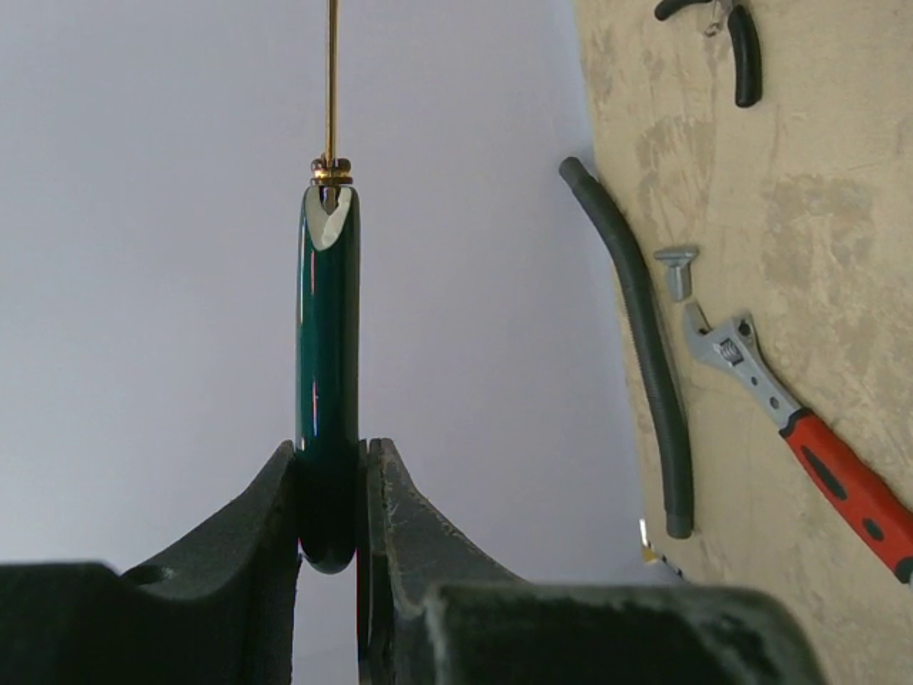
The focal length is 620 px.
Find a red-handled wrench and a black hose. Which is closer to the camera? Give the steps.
Red-handled wrench: pixel (888, 527), depth ≈ 34.8 cm
Black hose: pixel (594, 199), depth ≈ 58.2 cm
Compare the depths: 34.8 < 58.2
Closer to the camera: red-handled wrench
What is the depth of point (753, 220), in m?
0.411
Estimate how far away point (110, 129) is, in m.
0.572
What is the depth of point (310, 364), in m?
0.118
